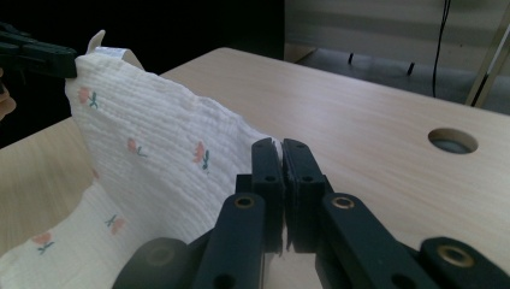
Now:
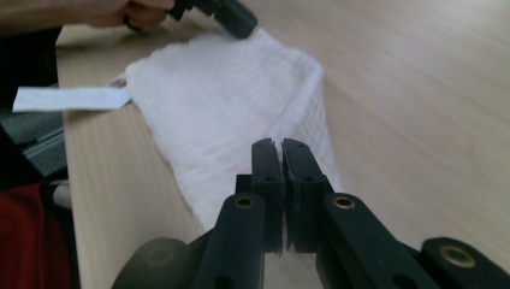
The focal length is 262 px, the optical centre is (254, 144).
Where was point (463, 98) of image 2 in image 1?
hidden
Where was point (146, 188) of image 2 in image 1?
out of view
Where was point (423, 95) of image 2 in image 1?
hidden
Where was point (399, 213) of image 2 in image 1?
out of view
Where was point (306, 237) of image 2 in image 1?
on the gripper
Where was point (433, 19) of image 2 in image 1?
hidden
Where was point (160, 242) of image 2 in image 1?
on the gripper
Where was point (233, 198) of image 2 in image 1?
on the gripper
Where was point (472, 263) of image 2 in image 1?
on the gripper
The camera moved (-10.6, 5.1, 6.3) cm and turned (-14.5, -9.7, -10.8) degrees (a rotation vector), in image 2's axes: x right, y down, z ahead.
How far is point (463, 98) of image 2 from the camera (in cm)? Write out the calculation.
Same point in image 1: hidden, so can't triangulate
Depth ~ 20.2 cm
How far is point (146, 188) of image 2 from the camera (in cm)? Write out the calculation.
Same point in image 1: out of view, so can't triangulate
Depth ~ 19.4 cm
